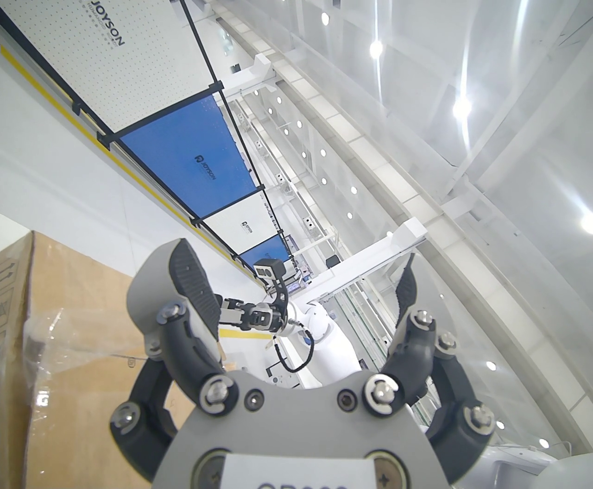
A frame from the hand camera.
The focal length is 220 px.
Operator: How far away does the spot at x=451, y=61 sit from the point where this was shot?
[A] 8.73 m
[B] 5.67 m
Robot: [B]
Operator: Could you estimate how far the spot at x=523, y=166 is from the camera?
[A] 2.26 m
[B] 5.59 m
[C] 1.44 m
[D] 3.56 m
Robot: [B]
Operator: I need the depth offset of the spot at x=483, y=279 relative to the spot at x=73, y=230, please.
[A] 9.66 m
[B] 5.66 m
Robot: [B]
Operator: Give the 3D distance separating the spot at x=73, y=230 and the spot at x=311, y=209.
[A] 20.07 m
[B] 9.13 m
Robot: [B]
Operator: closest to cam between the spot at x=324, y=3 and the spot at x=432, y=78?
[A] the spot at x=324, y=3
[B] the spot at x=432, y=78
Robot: [B]
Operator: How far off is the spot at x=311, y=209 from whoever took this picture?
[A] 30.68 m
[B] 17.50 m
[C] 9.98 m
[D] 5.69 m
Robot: [C]
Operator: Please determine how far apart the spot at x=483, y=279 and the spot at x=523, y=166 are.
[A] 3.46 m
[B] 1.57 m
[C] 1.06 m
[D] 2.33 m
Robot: [A]
